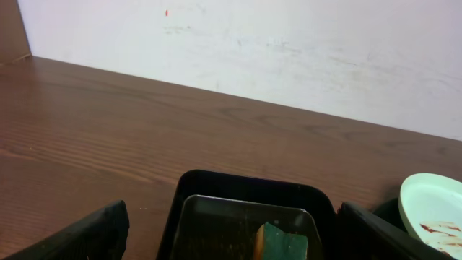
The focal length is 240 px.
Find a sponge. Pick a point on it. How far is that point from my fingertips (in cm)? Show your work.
Where the fingertips would meet: pixel (230, 213), depth ≈ 9.5 cm
Sponge: pixel (279, 245), depth ≈ 23.2 cm
Forward = object depth - fingertip depth = 23.2 - 9.5 = 13.7 cm
Right of the fingertips ≈ 4.7 cm
Down from the fingertips ≈ 8.1 cm
Straight-line distance = sqrt(forward^2 + right^2 + down^2) = sqrt(13.7^2 + 4.7^2 + 8.1^2) = 16.6 cm
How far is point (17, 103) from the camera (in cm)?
41.9
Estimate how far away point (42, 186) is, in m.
0.284
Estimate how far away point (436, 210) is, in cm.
33.7
